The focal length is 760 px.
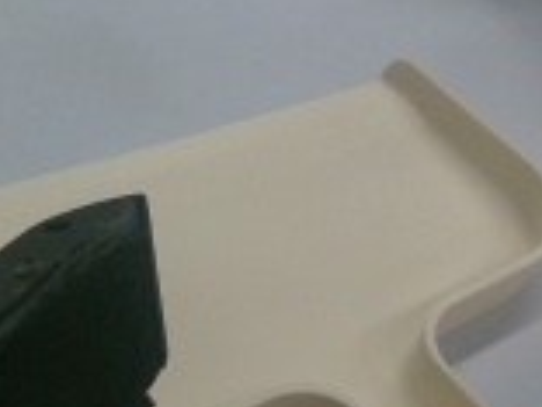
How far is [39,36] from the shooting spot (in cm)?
28.4

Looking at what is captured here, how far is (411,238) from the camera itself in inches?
8.64

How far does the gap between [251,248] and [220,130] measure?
2.03 inches

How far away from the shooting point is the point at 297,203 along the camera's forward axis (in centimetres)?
22.8

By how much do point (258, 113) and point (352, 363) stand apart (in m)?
0.105

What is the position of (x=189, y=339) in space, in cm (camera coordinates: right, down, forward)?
(-1.8, 3.3, 19.0)

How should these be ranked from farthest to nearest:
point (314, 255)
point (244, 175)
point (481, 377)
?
1. point (244, 175)
2. point (314, 255)
3. point (481, 377)

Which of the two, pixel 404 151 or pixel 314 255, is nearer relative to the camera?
pixel 314 255

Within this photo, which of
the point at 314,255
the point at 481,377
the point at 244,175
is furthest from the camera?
the point at 244,175

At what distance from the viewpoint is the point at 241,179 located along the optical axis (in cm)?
23.4

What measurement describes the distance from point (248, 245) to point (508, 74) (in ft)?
0.466

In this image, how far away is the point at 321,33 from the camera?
0.993 feet

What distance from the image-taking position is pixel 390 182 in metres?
0.237

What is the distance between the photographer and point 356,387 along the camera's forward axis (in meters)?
0.182

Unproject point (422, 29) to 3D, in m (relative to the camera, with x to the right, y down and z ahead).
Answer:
(0.063, -0.073, 0.312)

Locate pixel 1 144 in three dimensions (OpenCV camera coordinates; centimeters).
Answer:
(-7.5, -1.7, 24.1)

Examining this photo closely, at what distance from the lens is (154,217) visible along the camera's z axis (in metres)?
0.220

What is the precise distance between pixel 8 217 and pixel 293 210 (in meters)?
0.074

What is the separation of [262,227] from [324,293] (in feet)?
0.094

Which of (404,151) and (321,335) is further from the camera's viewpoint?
(404,151)

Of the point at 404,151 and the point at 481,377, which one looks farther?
the point at 404,151

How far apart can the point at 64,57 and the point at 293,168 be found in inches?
3.59

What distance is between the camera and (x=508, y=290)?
0.198m
